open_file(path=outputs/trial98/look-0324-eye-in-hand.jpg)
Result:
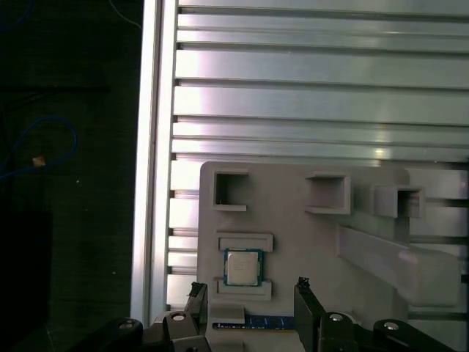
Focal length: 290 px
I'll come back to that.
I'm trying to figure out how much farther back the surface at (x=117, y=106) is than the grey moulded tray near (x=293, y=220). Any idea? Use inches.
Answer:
About 35.2 inches further away.
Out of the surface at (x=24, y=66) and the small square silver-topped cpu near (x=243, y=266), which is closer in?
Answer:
The small square silver-topped cpu near (x=243, y=266), it seems.
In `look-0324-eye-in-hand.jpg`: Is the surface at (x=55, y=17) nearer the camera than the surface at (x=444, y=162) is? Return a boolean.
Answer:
false
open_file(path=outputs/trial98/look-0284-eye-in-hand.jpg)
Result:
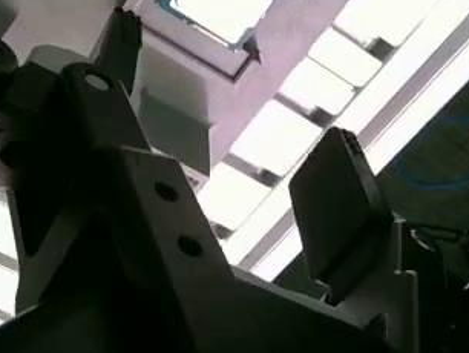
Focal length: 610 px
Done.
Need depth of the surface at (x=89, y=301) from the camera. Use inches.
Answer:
It's 3.0 inches away.
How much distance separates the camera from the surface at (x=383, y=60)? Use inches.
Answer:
10.4 inches.
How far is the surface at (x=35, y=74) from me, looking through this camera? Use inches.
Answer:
Depth: 4.3 inches.
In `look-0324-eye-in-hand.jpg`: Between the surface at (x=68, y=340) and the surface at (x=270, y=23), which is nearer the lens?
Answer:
the surface at (x=270, y=23)
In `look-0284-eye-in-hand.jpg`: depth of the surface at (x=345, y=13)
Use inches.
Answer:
I'd say 9.8 inches.
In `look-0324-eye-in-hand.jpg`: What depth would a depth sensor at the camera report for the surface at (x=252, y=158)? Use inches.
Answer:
Looks like 12.1 inches.
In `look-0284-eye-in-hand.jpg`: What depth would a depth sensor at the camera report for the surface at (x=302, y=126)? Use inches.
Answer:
The surface at (x=302, y=126) sits about 11.0 inches away.
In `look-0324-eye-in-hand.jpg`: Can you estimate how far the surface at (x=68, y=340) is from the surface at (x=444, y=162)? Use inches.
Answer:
Estimated: 55.1 inches.
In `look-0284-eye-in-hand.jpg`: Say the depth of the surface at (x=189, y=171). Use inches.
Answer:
It's 9.2 inches away.
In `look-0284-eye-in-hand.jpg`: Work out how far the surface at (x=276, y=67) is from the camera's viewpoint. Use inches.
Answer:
10.0 inches or so.
